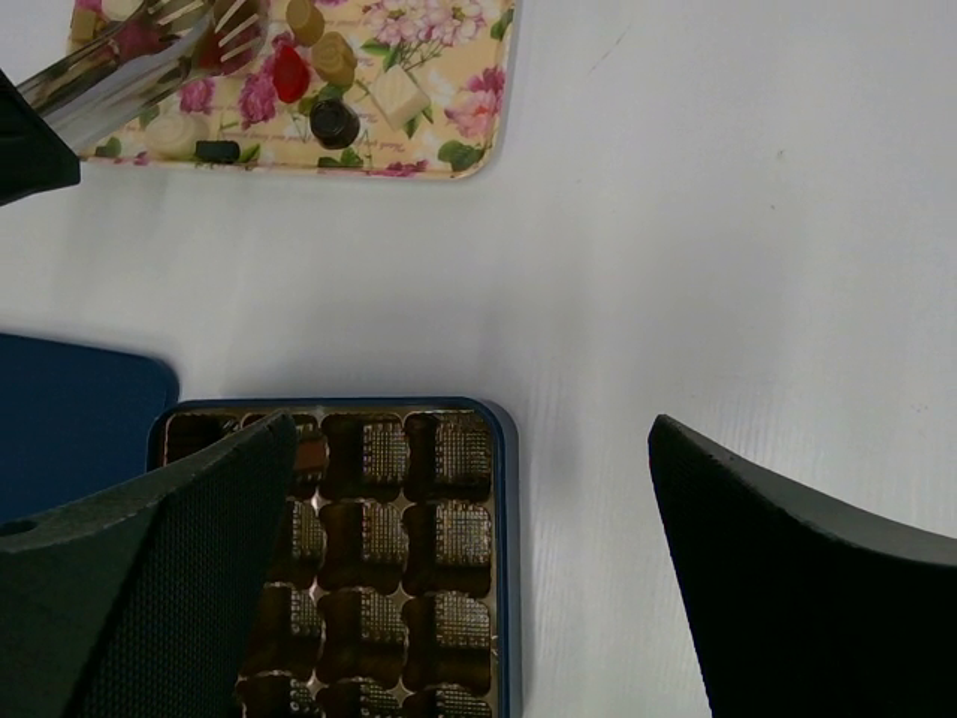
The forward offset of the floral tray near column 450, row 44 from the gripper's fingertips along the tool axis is 28.3 cm.
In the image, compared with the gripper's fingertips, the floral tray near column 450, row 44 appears higher.
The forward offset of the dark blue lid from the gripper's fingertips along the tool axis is 13.0 cm.
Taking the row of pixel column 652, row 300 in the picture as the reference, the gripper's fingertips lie below it.
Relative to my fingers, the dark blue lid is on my left.
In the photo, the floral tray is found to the left of the gripper.
